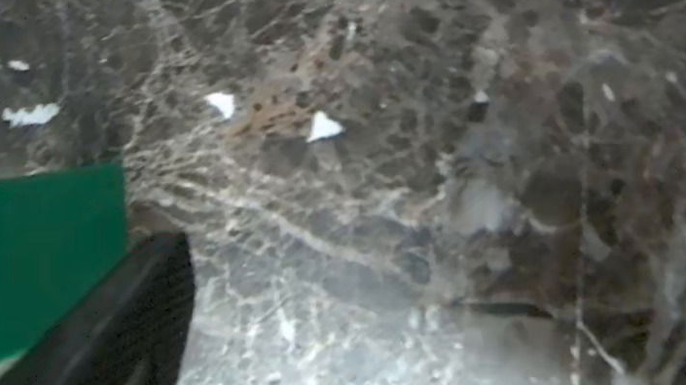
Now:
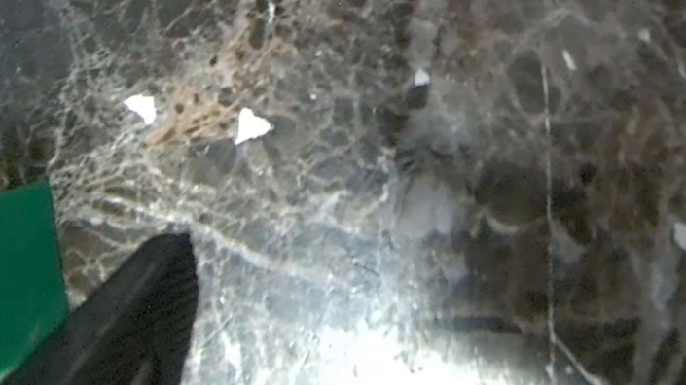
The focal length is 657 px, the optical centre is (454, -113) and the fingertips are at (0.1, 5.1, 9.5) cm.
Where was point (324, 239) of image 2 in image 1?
[382, 230]
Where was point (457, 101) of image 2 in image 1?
[510, 119]
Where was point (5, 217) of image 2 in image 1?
[75, 193]
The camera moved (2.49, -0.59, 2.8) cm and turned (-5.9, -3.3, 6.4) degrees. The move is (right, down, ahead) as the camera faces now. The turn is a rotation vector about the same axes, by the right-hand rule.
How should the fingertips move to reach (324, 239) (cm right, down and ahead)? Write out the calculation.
Match in image 1: (382, 230)
Lens distortion: small
With the camera's turn undone = (382, 230) rotated by (5.9, 3.3, -6.4) degrees = (456, 151)
Disparity in x = 456 - 324 = 132 px
Pixels from centre = 456 - 454 = 2 px
Depth = (focal length * move right - pixels from centre * move ahead) / disparity = (657 * 2.49 - 2 * 2.8) / 132 = (1635.93 - 5.6) / 132 = 1630.33 / 132 = 12.4 cm
Right of the camera: about -2.4 cm
Down from the camera: about 6.3 cm
From the fingertips = (right, down, depth) - fingertips = (-2.4, 6.3, 12.4) - (0.1, 5.1, 9.5) = (-2.5, 1.2, 2.9) cm
Between the fingers? no
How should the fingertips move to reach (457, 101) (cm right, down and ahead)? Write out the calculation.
Match in image 1: (510, 119)
Lens distortion: small
With the camera's turn undone = (510, 119) rotated by (5.9, 3.3, -6.4) degrees = (567, 37)
Disparity in x = 567 - 457 = 110 px
Pixels from centre = 567 - 454 = 113 px
Depth = (focal length * move right - pixels from centre * move ahead) / disparity = (657 * 2.49 - 113 * 2.8) / 110 = (1635.93 - 316.4) / 110 = 1319.53 / 110 = 12.0 cm
Right of the camera: about 0.1 cm
Down from the camera: about 3.7 cm
From the fingertips = (right, down, depth) - fingertips = (0.1, 3.7, 12.0) - (0.1, 5.1, 9.5) = (0.0, -1.4, 2.5) cm
Between the fingers? no
